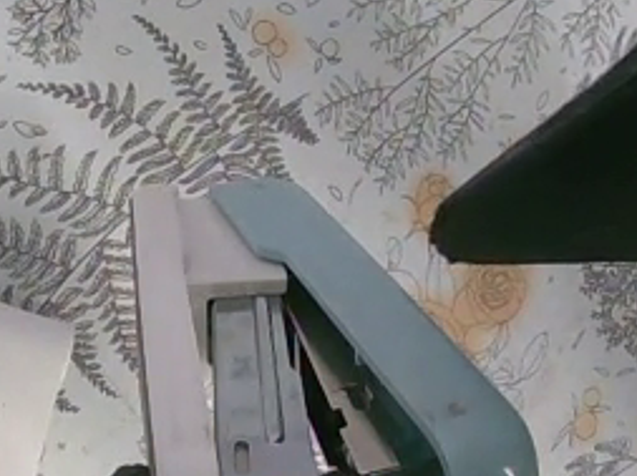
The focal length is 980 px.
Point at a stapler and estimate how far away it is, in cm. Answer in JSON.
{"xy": [260, 293], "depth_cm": 17.8}
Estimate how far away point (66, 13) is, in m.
0.296
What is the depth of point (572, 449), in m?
0.375
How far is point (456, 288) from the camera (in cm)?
35.3
